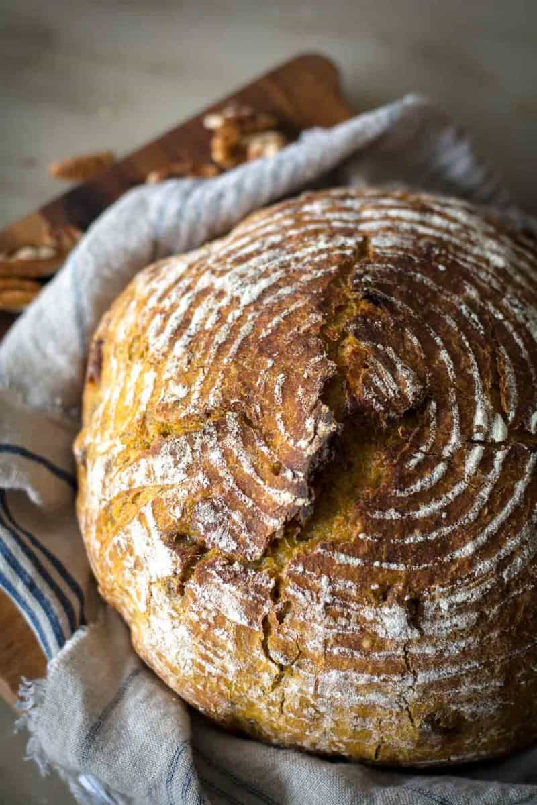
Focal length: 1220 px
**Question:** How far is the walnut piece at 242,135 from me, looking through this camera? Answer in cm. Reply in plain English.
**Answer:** The distance between the lens and the walnut piece at 242,135 is 57.3 cm.

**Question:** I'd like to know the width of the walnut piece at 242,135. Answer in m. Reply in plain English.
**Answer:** The real width of the walnut piece at 242,135 is roughly 0.028 m.

